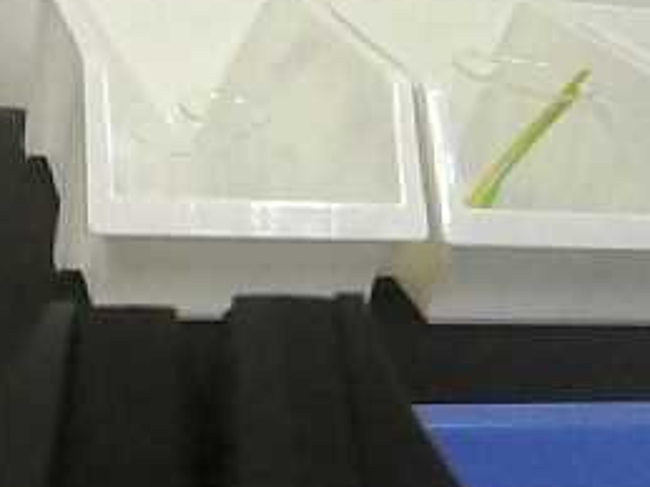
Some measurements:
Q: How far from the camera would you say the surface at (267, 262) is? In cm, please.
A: about 55.1 cm
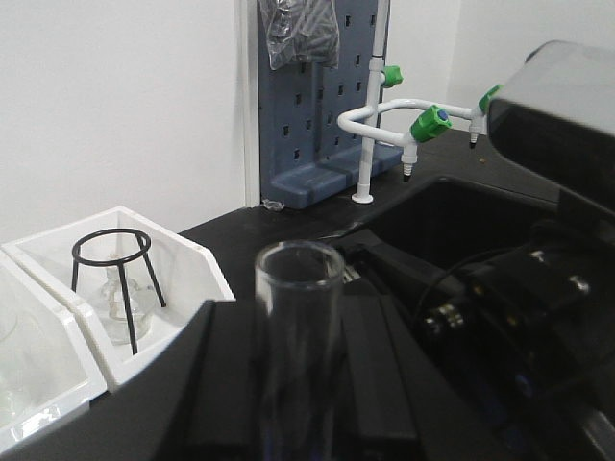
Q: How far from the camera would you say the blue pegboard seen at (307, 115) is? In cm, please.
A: about 94.0 cm
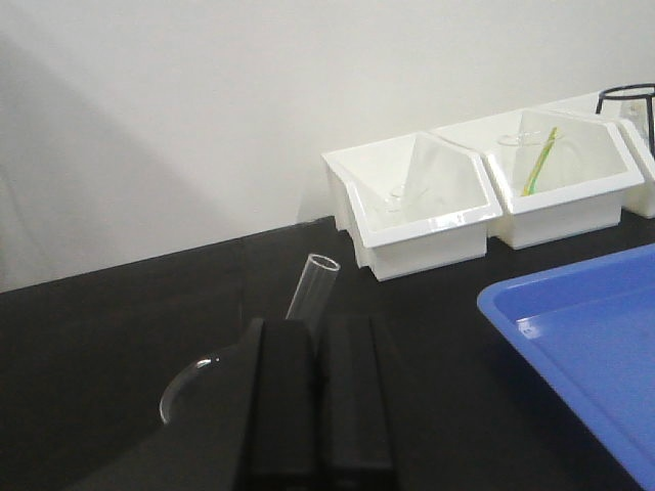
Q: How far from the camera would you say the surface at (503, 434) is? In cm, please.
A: about 33.3 cm
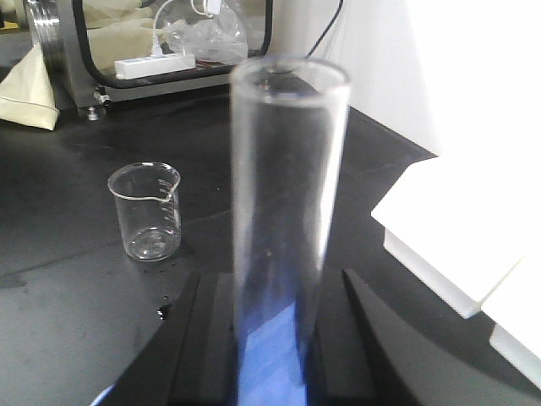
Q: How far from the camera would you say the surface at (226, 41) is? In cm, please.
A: about 92.1 cm
